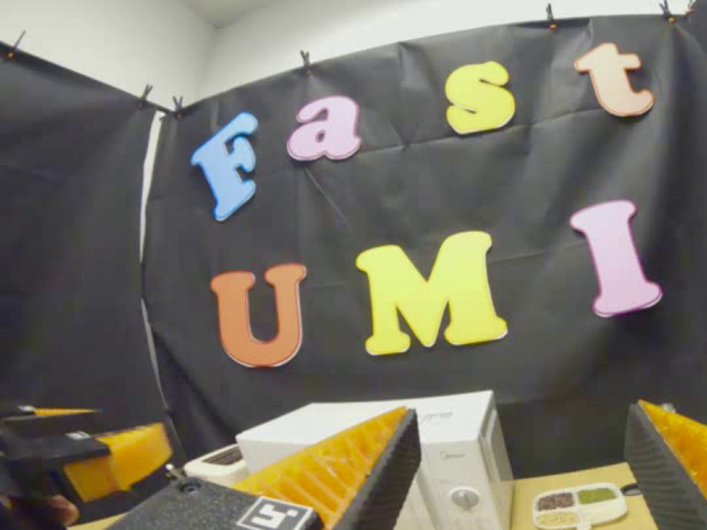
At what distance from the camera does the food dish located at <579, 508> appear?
The food dish located at <579, 508> sits about 56.5 cm away.

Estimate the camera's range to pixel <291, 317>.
I'd say 118.1 cm.

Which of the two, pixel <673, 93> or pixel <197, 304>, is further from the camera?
Pixel <197, 304> is the farther one.

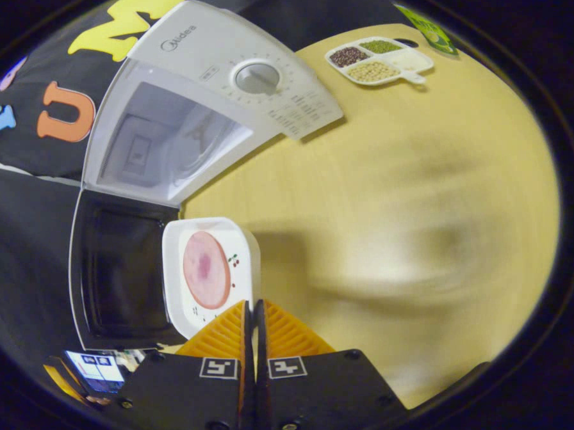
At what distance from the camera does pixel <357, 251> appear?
Pixel <357, 251> sits about 21.7 cm away.

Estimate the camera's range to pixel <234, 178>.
I'd say 35.6 cm.

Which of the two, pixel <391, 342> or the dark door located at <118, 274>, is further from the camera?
The dark door located at <118, 274> is the farther one.

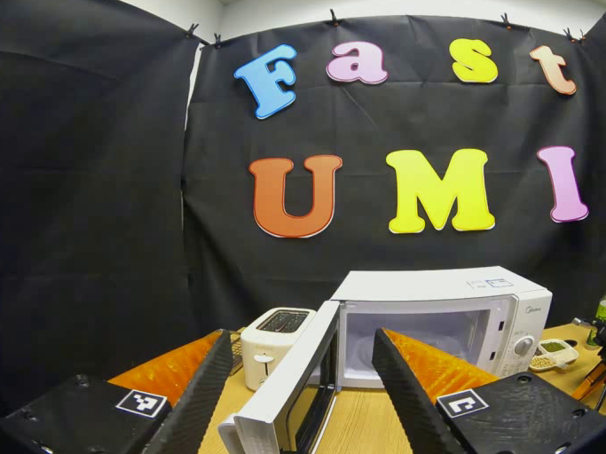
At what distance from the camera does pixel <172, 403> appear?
Pixel <172, 403> sits about 7.4 cm away.

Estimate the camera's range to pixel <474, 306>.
I'd say 40.6 cm.

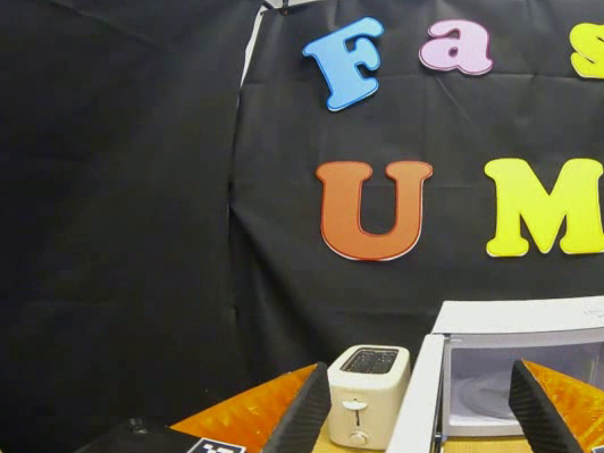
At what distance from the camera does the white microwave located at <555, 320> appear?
The white microwave located at <555, 320> sits about 45.4 cm away.

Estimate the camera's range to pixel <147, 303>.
I'd say 82.9 cm.

